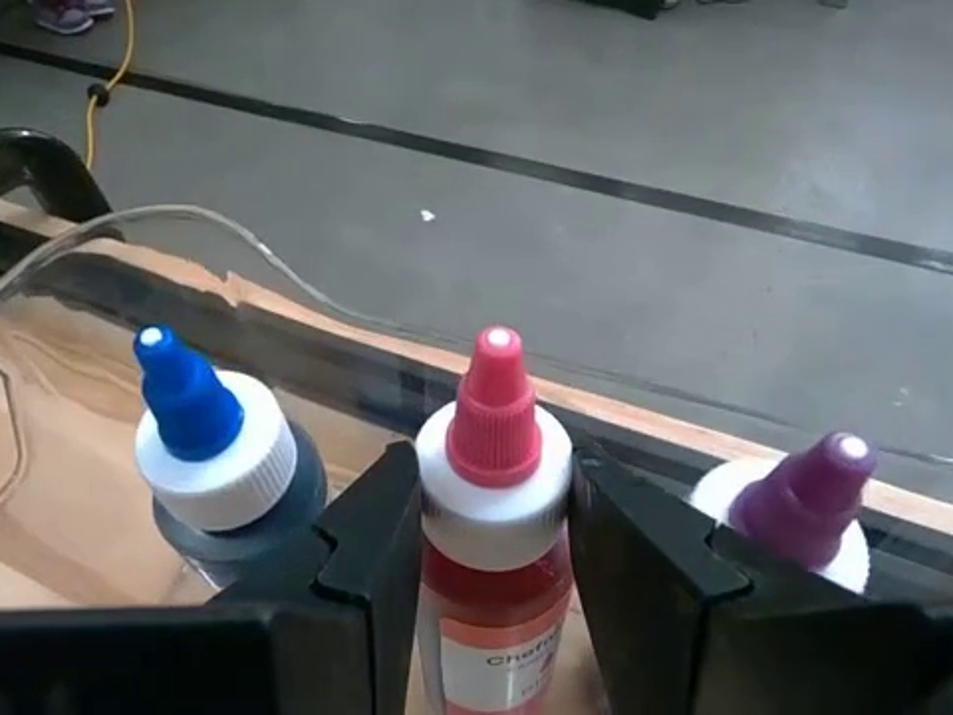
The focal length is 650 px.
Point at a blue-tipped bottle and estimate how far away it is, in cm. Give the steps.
Position in the image: (225, 457)
Opposite edges: (151, 488), (269, 390)
Span in the image = √((269 - 151)² + (488 - 390)²) = 153 px
Actual span ≈ 2.7 cm
Depth = focal length × actual span / span in the image = 650 × 2.7 / 153 = 11.5 cm
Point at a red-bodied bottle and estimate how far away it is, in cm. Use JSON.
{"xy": [495, 447], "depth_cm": 9.3}
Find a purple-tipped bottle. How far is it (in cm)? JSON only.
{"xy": [795, 509], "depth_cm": 8.9}
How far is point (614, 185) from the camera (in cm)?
157.3
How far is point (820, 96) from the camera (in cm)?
176.3
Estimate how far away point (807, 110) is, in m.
1.727
